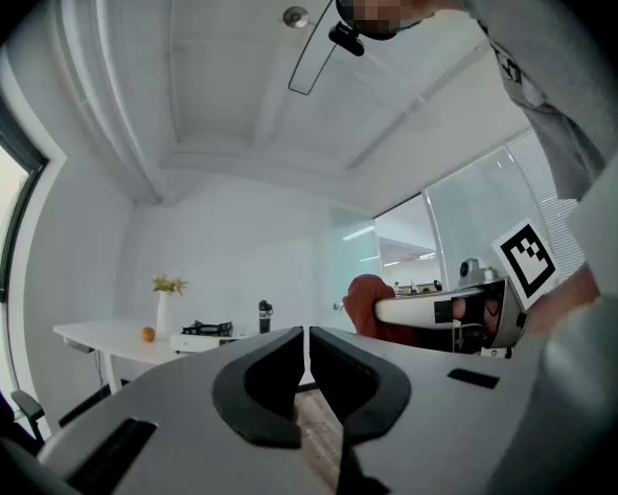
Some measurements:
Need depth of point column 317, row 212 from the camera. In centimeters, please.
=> Approx. 212.0 cm
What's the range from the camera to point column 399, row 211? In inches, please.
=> Approx. 96.3 in
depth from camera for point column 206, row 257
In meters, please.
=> Approx. 1.451 m
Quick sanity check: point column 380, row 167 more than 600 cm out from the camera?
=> No
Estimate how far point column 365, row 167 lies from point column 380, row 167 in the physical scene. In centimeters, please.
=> Approx. 33.8 cm
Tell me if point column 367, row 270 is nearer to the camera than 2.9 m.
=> Yes
